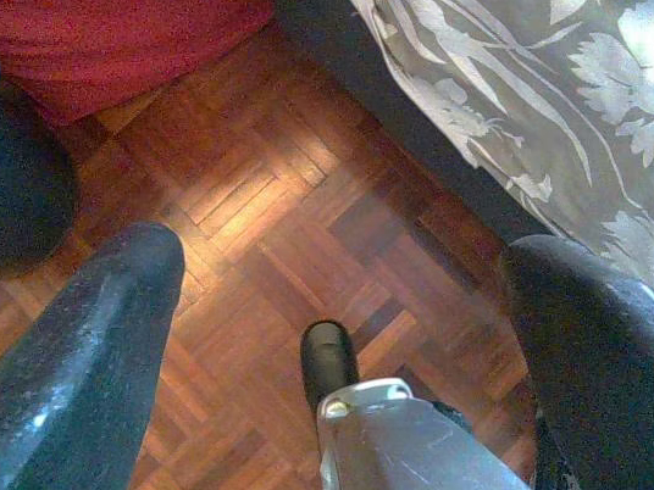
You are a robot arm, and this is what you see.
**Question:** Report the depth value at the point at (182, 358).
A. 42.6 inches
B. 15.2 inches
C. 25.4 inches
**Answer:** C

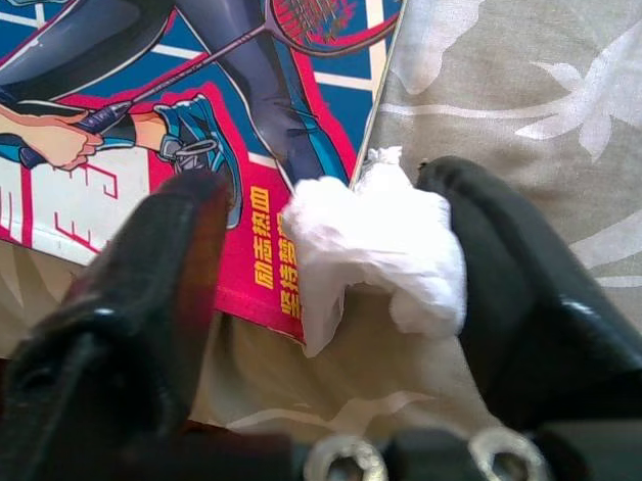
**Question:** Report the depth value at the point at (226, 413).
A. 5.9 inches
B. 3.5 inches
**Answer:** A

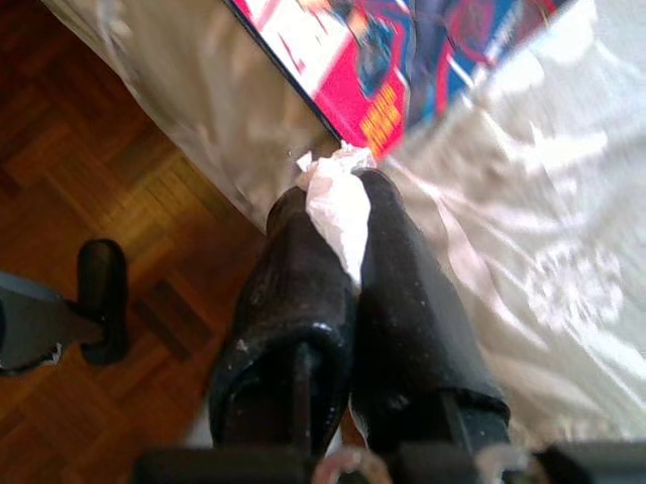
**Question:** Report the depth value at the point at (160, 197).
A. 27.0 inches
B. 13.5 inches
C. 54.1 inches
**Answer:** A

